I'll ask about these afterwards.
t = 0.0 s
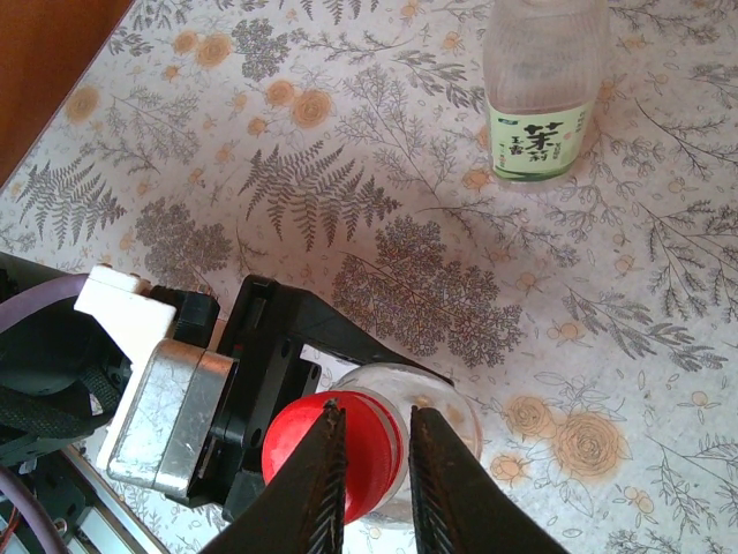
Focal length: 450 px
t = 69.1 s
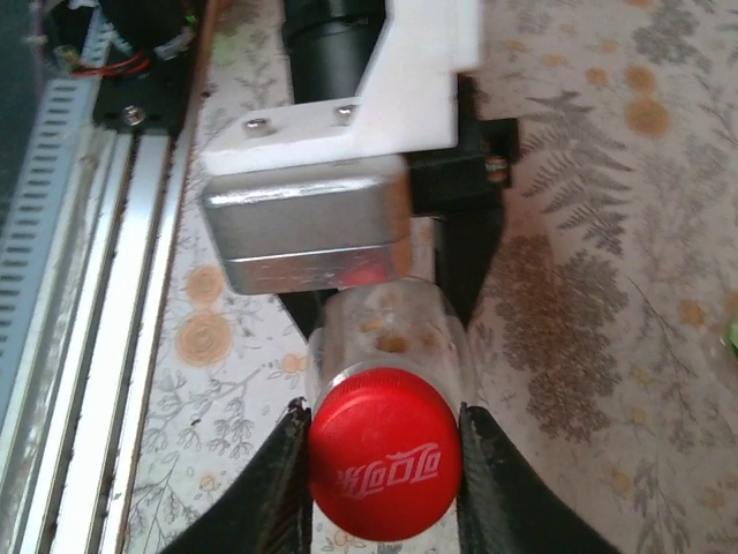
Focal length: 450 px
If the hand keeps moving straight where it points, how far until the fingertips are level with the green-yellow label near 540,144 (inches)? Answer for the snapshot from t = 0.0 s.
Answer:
approx. 8.2 in
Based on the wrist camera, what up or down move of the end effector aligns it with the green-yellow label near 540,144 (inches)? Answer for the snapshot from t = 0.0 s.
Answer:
up by 0.9 in
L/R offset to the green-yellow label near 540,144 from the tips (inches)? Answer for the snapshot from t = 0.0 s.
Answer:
right by 3.9 in
